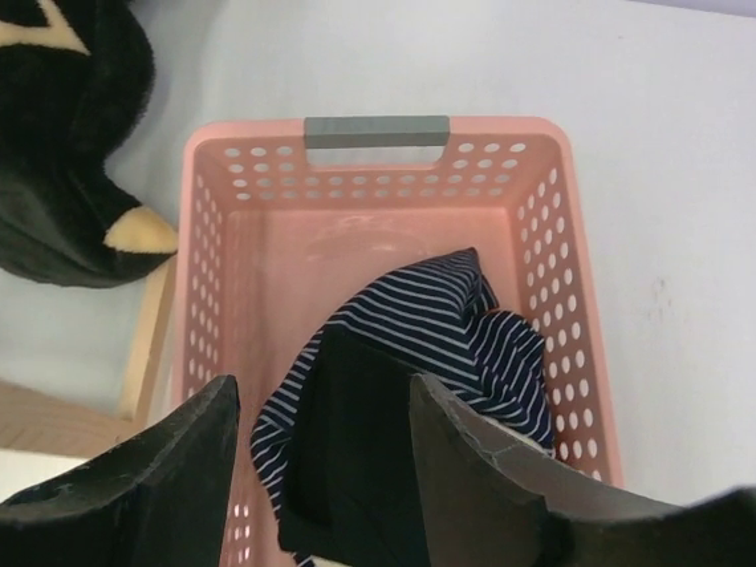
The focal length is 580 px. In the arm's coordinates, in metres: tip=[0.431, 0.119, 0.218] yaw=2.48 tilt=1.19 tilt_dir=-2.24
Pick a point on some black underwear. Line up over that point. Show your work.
Black underwear: pixel (366, 452)
Going straight down, the gripper lands at: (321, 437)
Offset right in the image ≈ 0.020 m
Offset up in the image ≈ -0.008 m
Image right, in the arm's axes = (cos(yaw), sin(yaw)) = (cos(2.48), sin(2.48)) = (-0.789, 0.614)
Image up, in the arm's axes = (-sin(yaw), cos(yaw)) = (-0.614, -0.789)
Move = offset right * image right + offset up * image up = 0.020 * (-0.789, 0.614) + (-0.008) * (-0.614, -0.789) = (-0.011, 0.019) m
Target = tip + move = (0.431, 0.119) + (-0.011, 0.019) = (0.420, 0.138) m
Length of the move = sqrt((-0.011)^2 + 0.019^2) = 0.022 m
Lined up before moving (within 0.02 m)? 0.022 >= 0.02, so no
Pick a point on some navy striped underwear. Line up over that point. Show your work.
Navy striped underwear: pixel (492, 325)
Going straight down, the gripper lands at: (321, 437)
Offset right in the image ≈ 0.099 m
Offset up in the image ≈ 0.068 m
Image right, in the arm's axes = (cos(yaw), sin(yaw)) = (cos(2.48), sin(2.48)) = (-0.789, 0.614)
Image up, in the arm's axes = (-sin(yaw), cos(yaw)) = (-0.614, -0.789)
Move = offset right * image right + offset up * image up = 0.099 * (-0.789, 0.614) + 0.068 * (-0.614, -0.789) = (-0.120, 0.007) m
Target = tip + move = (0.431, 0.119) + (-0.120, 0.007) = (0.311, 0.126) m
Length of the move = sqrt((-0.120)^2 + 0.007^2) = 0.120 m
Lined up before moving (within 0.02 m)? 0.120 >= 0.02, so no
